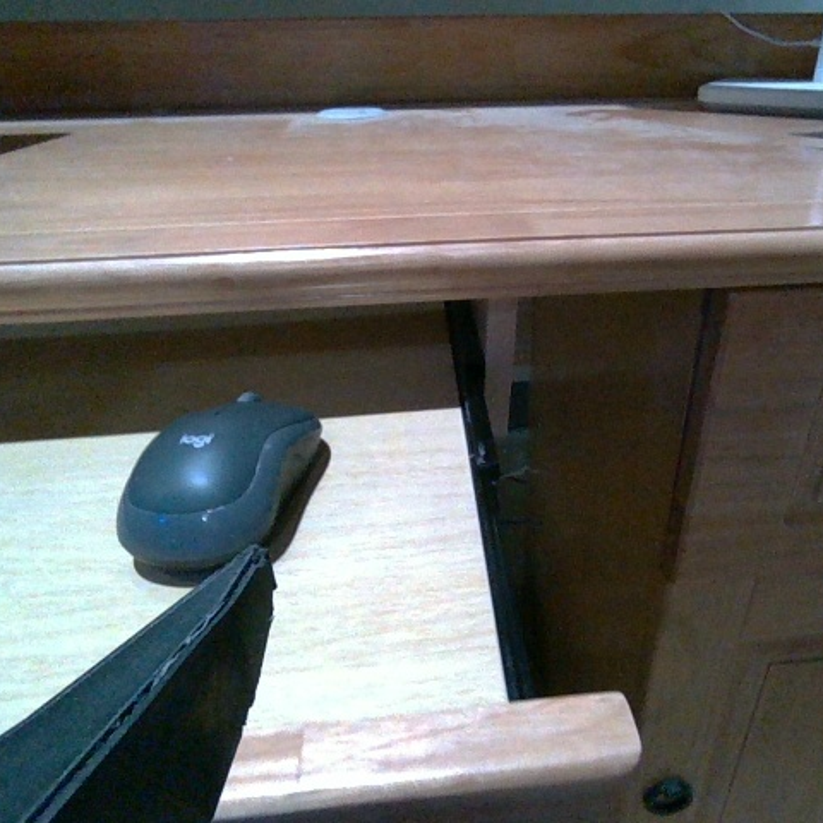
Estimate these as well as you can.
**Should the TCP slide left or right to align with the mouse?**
left

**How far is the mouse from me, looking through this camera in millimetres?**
223

